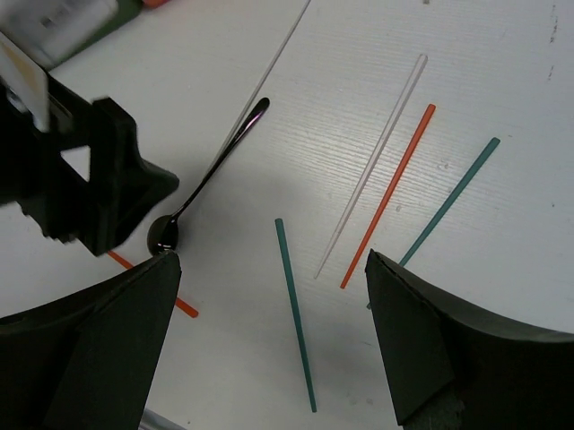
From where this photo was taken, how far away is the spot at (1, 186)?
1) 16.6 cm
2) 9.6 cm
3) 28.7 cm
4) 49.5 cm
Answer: 1)
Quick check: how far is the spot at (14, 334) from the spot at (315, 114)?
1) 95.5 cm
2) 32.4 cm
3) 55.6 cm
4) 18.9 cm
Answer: 2)
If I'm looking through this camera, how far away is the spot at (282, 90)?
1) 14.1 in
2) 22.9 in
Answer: 1)
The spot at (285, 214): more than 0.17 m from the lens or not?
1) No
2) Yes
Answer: 2)
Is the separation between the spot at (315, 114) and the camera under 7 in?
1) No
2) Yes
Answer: 1)
